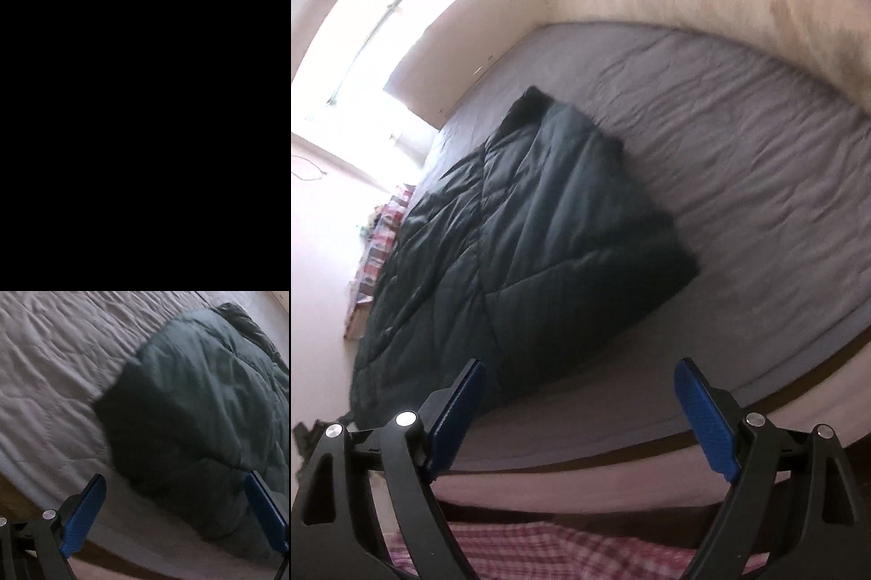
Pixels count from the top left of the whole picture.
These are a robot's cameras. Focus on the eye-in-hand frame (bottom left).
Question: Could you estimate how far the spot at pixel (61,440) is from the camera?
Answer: 14.4 cm

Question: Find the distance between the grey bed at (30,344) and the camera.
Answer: 14.3 cm

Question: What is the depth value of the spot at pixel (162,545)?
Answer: 16.3 cm

